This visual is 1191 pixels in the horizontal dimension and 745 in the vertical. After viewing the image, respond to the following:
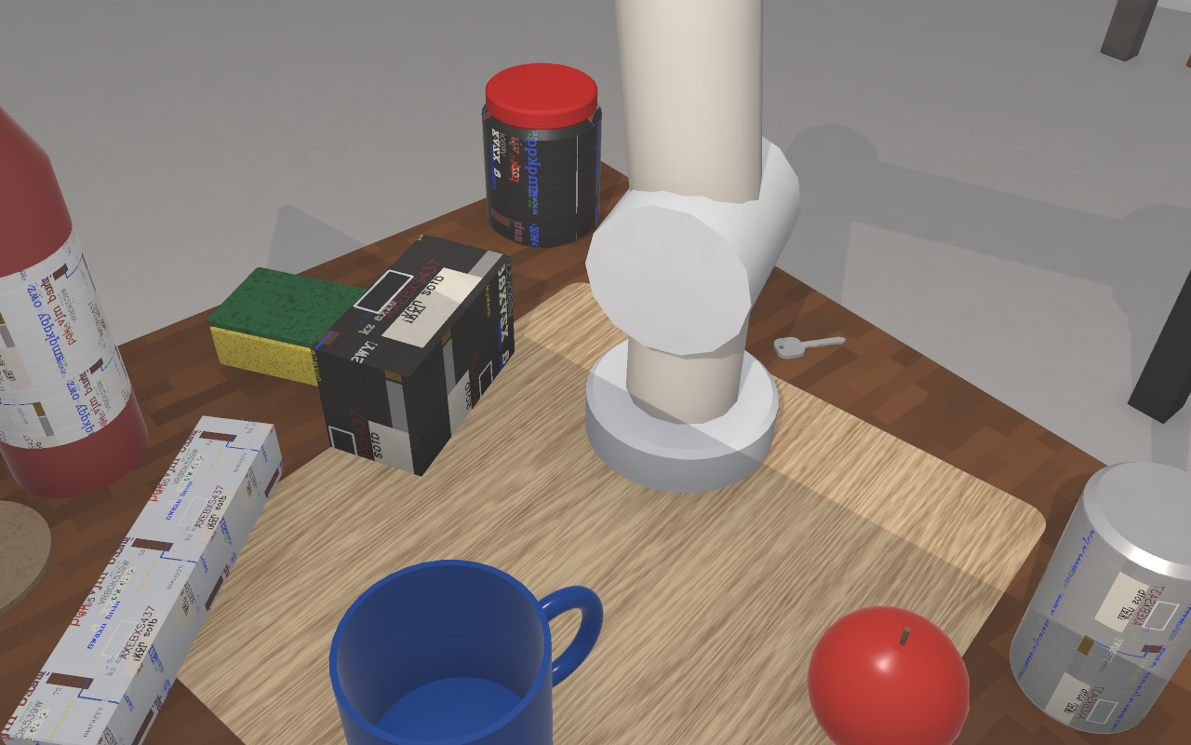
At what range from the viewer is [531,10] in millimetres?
2940

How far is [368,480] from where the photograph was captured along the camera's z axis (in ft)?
1.986

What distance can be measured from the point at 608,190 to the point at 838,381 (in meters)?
0.278

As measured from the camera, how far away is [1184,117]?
8.256ft

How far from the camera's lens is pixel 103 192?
85.26 inches

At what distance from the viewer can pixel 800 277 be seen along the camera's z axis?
198.3cm

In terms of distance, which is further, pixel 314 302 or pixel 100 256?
pixel 100 256

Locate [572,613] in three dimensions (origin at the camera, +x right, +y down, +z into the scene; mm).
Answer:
(-12, 124, 537)

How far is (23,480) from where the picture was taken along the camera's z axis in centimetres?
58.8

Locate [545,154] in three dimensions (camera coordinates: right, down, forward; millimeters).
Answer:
(-35, -154, 735)

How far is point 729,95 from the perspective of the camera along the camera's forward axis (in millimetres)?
473

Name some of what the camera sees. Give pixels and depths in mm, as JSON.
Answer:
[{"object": "jar", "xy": [541, 154], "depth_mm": 735}, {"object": "mug", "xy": [454, 657], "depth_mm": 492}]

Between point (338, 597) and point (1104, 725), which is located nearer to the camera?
point (1104, 725)

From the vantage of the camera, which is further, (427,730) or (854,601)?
(854,601)

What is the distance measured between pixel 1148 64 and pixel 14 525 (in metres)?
2.942

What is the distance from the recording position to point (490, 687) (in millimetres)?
499

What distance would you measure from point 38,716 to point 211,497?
0.436ft

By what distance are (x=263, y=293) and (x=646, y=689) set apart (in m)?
0.360
